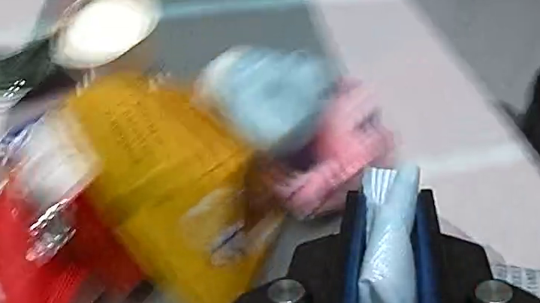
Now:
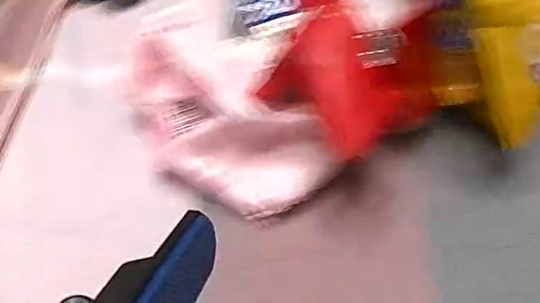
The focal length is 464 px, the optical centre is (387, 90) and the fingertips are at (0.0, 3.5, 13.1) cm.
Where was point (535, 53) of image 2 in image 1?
[211, 228]
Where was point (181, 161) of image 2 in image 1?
out of view
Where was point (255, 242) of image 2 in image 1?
out of view
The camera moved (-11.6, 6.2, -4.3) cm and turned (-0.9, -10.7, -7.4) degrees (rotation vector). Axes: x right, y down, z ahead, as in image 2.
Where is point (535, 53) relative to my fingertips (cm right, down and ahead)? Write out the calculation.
Match in image 1: (211, 228)
Lens distortion: too large to triangulate
Estimated depth ≈ 21.8 cm
Right of the camera ≈ 7.3 cm
Down from the camera ≈ -1.8 cm
From the fingertips = (right, down, depth) - fingertips = (7.3, -1.8, 21.8) - (0.0, 3.5, 13.1) = (7.3, -5.3, 8.7) cm
Between the fingers? no
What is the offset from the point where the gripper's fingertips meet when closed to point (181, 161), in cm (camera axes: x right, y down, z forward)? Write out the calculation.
Match in image 1: out of view, so can't triangulate
Estimated depth ≈ 22.0 cm
Right of the camera ≈ -10.6 cm
Down from the camera ≈ 3.7 cm
From the fingertips = (right, down, depth) - fingertips = (-10.6, 3.7, 22.0) - (0.0, 3.5, 13.1) = (-10.6, 0.2, 8.9) cm
Between the fingers? no
